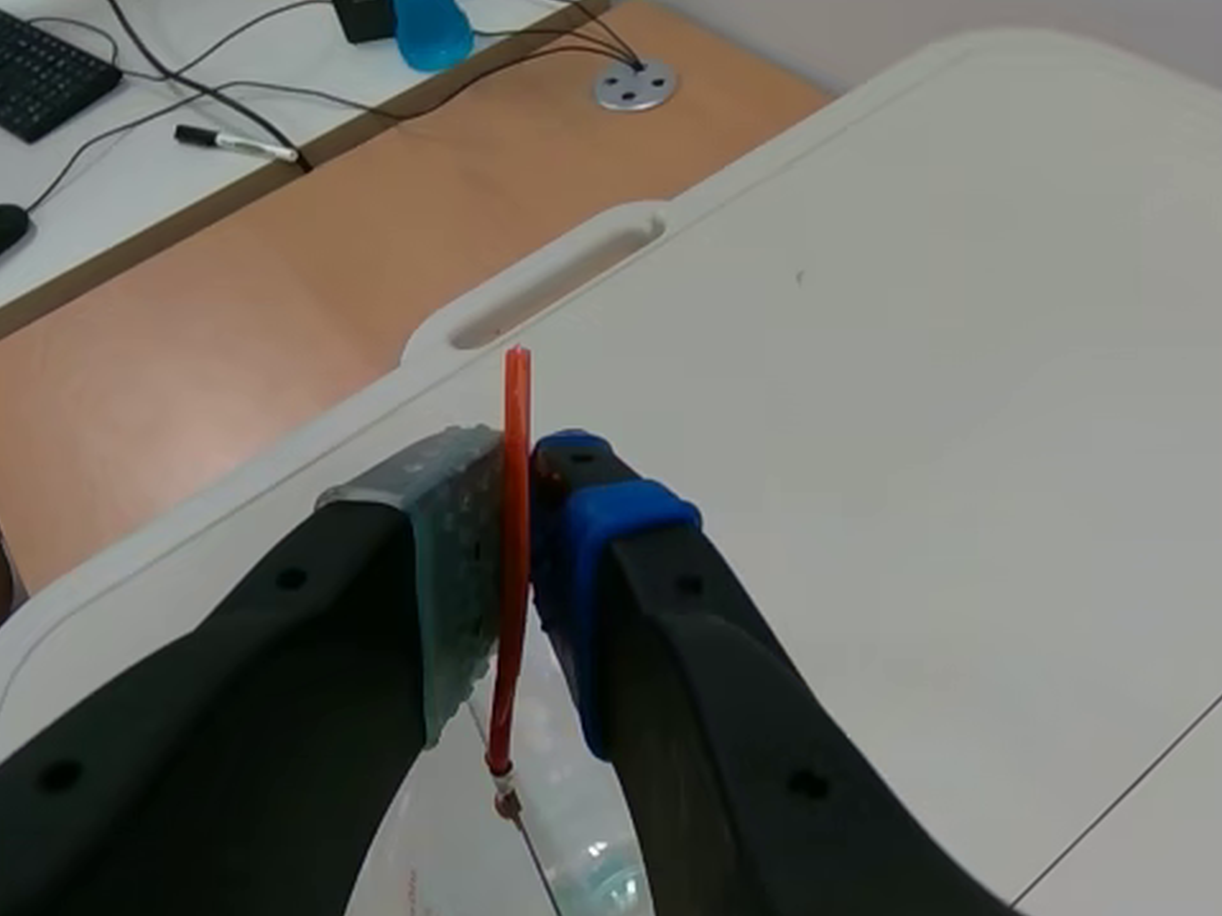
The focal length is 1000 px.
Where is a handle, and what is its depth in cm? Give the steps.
Pixel: (519, 292)
Opposite edges: (405, 362), (665, 204)
Size in pixels = sqrt((665 - 405)**2 + (362 - 204)**2) = 304 px
Real size ~ 12.8 cm
Distance from the camera = focal length * real size / size in pixels = 1000 * 12.8 / 304 = 42.1 cm
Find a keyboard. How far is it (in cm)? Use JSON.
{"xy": [26, 80], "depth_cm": 94.9}
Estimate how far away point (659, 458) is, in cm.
34.8
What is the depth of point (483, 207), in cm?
77.7
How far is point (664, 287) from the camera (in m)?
0.395
